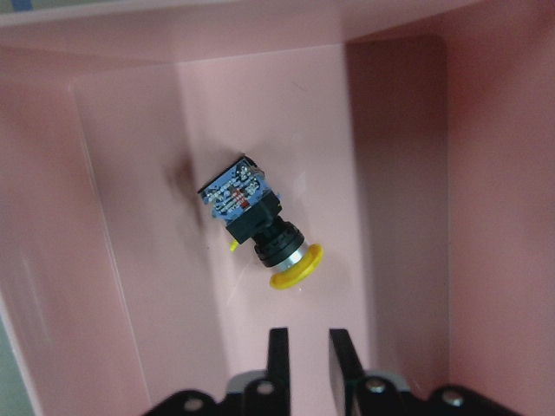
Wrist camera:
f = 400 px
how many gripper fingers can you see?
There are two gripper fingers in view.

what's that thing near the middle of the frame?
It's a push-button switch with a yellow mushroom head and a blue and black body.

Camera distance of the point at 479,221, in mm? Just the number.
236

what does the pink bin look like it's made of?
smooth plastic, by the look of it

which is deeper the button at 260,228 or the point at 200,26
button at 260,228

